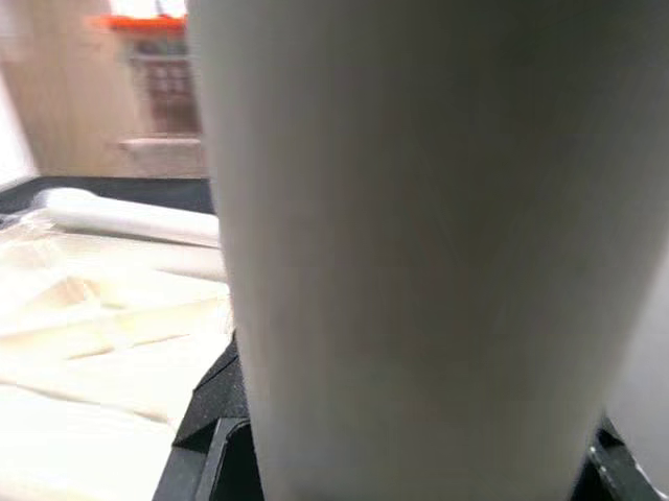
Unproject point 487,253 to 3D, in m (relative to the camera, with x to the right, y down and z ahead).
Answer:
(0.016, 0.001, 0.046)

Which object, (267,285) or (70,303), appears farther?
(70,303)

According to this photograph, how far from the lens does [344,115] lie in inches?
1.71

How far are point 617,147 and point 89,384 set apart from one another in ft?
0.968

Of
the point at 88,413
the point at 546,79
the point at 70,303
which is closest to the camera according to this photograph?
the point at 546,79

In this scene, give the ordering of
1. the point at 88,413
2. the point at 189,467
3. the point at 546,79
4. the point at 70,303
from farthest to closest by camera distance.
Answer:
the point at 70,303
the point at 88,413
the point at 189,467
the point at 546,79

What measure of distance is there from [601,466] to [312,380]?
0.045 metres

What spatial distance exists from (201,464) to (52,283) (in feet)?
1.253

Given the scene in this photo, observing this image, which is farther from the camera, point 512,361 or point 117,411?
point 117,411

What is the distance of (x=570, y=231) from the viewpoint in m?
0.045

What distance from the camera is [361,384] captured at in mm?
54

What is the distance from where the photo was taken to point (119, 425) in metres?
0.230

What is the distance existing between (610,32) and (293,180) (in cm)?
3.4

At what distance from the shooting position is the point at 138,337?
29.3cm

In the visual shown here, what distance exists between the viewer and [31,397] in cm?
24.8

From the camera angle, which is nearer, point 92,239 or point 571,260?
point 571,260

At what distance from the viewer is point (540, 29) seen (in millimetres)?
39

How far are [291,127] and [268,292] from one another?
0.84 inches

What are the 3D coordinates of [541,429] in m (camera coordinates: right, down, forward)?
(0.027, 0.024, 0.055)

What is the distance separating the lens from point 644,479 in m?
0.062

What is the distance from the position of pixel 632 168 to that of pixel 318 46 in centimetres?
3.5

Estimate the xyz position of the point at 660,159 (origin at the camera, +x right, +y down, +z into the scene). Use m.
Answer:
(0.034, -0.009, 0.044)

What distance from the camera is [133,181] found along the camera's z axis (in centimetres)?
69.7
